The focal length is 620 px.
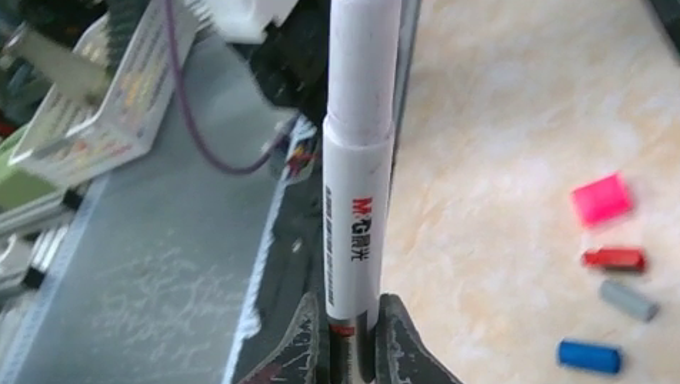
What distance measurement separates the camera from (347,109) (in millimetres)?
90

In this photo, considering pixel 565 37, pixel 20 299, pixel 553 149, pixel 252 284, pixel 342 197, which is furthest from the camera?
pixel 20 299

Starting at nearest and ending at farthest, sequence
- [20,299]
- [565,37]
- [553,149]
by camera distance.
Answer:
[553,149] → [565,37] → [20,299]

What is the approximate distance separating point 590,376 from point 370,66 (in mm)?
296

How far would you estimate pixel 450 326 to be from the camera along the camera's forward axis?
398mm

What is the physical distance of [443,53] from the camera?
0.572 meters

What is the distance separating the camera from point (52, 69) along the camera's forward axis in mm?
918

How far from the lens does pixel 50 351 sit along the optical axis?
2.234 feet

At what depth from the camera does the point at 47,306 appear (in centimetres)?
74.5

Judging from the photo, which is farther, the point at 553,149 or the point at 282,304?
the point at 282,304

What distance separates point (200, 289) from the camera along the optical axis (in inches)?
22.80

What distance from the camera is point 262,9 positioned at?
44.9 centimetres

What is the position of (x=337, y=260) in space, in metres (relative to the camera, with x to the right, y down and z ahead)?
(0.000, 0.012, 0.110)

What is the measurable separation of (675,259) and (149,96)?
27.24 inches

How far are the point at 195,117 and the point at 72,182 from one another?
0.726 ft

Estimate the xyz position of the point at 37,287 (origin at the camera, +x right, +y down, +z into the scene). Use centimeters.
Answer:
(-37.8, 12.1, 78.9)

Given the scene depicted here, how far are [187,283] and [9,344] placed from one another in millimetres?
311

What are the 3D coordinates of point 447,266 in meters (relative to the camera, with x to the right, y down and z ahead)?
(0.076, 0.052, 0.428)

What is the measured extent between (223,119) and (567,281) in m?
0.493

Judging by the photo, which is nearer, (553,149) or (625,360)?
(625,360)

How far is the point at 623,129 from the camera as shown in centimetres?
40.2

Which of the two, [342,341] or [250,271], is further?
[250,271]

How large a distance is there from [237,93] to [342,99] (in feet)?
2.285
